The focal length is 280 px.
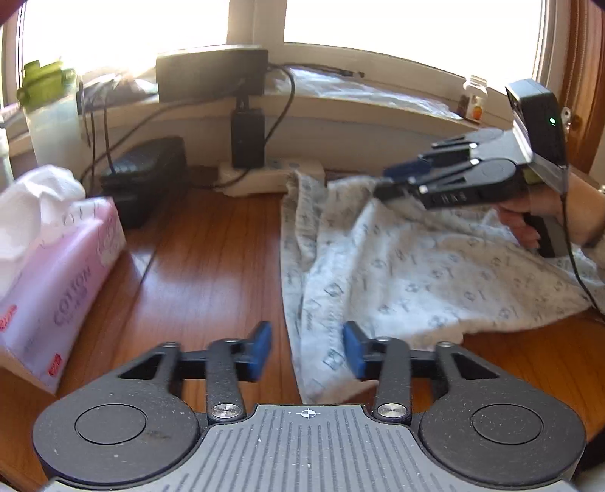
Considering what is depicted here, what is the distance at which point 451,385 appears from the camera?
0.065 meters

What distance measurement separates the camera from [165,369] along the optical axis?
0.245 feet

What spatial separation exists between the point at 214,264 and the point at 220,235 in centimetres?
4.1

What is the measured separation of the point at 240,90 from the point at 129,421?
30.5cm

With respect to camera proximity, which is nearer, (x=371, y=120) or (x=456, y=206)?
(x=456, y=206)

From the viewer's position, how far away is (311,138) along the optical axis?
341mm

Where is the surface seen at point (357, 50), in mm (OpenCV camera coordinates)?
(78, -336, 358)

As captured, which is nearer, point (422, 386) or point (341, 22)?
point (422, 386)

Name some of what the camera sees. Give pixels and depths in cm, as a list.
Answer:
- wooden table (212,257): 23.0 cm

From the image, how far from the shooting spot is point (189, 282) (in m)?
0.207

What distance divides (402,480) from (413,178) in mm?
240

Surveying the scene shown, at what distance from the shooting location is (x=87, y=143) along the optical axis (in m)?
0.252

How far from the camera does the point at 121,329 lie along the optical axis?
16.4 cm

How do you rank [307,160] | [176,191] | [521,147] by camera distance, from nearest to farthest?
[521,147] → [176,191] → [307,160]

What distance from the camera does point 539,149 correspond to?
0.144 metres

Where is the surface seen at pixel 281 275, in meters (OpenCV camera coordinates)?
(-0.021, 0.012, 0.221)

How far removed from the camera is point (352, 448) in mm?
48
